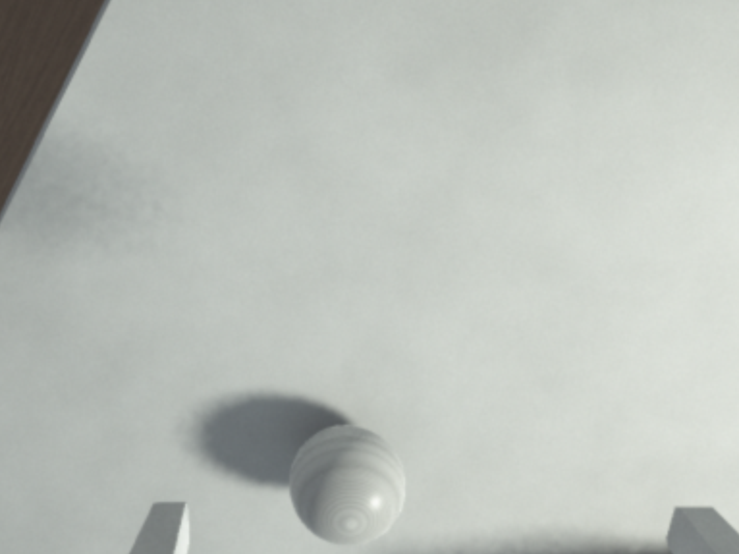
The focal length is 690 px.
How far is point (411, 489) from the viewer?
0.929 feet

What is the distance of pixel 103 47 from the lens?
0.211 metres

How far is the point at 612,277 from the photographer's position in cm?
25.6

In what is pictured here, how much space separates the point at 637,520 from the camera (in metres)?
0.297

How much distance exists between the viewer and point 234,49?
21.5 centimetres

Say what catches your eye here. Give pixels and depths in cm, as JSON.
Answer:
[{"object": "ball", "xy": [346, 485], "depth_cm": 23.3}]

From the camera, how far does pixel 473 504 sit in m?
0.288

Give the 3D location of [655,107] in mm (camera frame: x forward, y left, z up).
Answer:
(235, -90, 54)

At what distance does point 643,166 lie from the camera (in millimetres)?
242

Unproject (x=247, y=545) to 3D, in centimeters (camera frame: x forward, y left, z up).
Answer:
(28.7, 5.2, -11.4)

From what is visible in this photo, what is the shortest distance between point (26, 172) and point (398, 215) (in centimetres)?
12.8

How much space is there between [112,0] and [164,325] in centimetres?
11.1

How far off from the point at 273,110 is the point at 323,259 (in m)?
0.054

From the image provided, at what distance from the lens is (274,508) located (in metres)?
0.281
